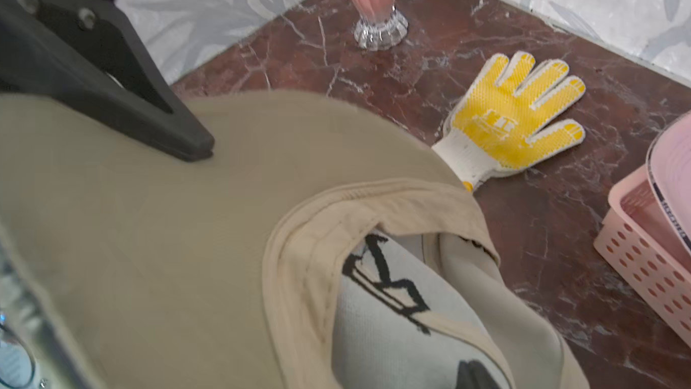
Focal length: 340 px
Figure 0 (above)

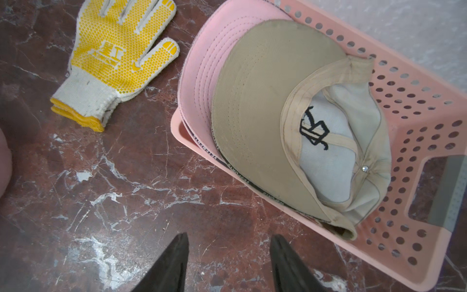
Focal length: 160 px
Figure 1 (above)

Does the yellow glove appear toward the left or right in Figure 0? Right.
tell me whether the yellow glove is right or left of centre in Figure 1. Left.
